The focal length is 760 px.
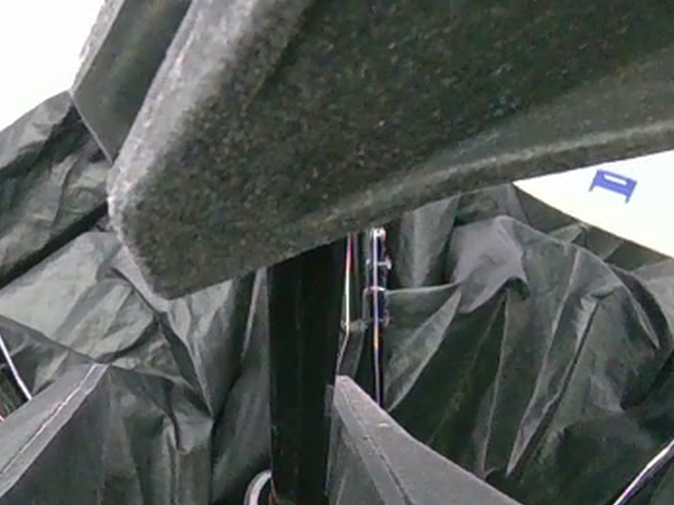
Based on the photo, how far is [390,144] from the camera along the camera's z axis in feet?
0.212

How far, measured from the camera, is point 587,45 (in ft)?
0.203

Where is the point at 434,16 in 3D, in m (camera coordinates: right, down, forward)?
(0.007, -0.017, 0.056)

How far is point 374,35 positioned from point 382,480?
6.9cm

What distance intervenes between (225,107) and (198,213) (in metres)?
0.013

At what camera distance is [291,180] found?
0.213 feet

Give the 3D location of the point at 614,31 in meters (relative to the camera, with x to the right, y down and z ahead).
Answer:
(0.021, -0.017, 0.062)

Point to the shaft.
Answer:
(299,355)

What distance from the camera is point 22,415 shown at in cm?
12.5

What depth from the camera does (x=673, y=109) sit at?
2.66 inches

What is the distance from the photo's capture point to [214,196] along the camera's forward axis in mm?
64

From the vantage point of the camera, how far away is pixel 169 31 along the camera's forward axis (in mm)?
65

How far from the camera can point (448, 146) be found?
67mm

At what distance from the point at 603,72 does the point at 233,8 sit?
0.031 meters
